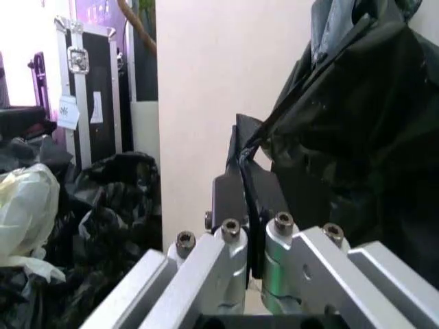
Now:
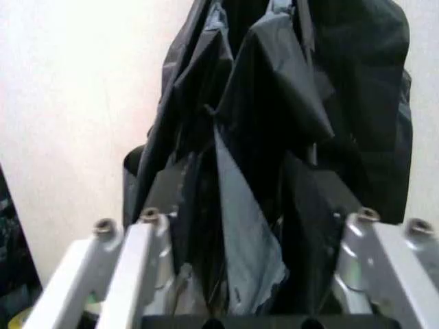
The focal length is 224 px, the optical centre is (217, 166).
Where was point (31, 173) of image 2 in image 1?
[178, 167]
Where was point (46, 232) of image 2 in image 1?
[176, 211]
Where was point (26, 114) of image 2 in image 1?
[185, 126]
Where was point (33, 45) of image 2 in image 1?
[202, 84]
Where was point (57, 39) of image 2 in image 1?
[218, 82]
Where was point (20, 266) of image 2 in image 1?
[151, 233]
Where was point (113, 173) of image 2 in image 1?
hidden
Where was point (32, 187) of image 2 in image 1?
[175, 176]
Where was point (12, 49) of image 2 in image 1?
[188, 86]
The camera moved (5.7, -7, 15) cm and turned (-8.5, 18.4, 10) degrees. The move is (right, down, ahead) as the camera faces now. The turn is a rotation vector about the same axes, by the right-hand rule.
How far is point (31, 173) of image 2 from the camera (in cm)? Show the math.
Match in image 1: (178, 167)
Lens distortion: small
Corrected for the turn = (178, 167) rotated by (8.5, -18.4, -10) degrees = (94, 146)
Parallax in x = 94 - 31 = 63 px
Pixels from centre = 94 - 217 = -123 px
Depth = (focal length * move right - pixels from centre * move ahead) / parallax = (224 * 5.7 - (-123) * 15) / 63 = (1276.8 - (-1845)) / 63 = 3121.8 / 63 = 49.6 cm
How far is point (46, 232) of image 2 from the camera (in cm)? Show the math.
Match in image 1: (176, 211)
Lens distortion: small, but non-square pixels can throw off triangulation
Estimated depth: about 53.2 cm
